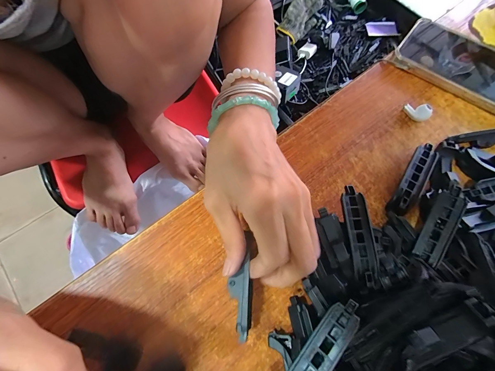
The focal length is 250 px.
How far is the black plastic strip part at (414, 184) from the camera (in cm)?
22.1
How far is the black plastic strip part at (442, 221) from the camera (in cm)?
18.5
